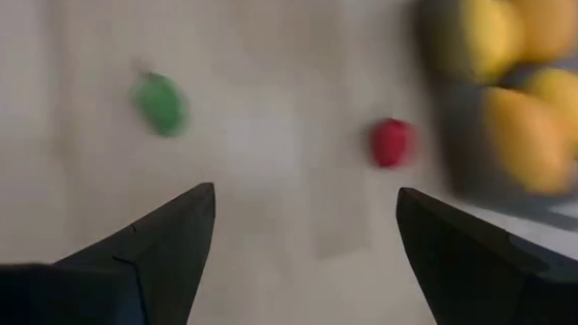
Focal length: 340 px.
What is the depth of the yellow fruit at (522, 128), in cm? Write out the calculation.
Actual size ~ 7.4 cm
Endpoints: (507, 89), (549, 194)
Size in the image = sqrt((549 - 507)**2 + (194 - 89)**2) = 113 px
Distance = focal length * actual size / size in the image = 340 * 7.4 / 113 = 22.3 cm
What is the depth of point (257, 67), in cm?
23.2
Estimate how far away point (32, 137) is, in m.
0.193
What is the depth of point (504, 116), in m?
0.220
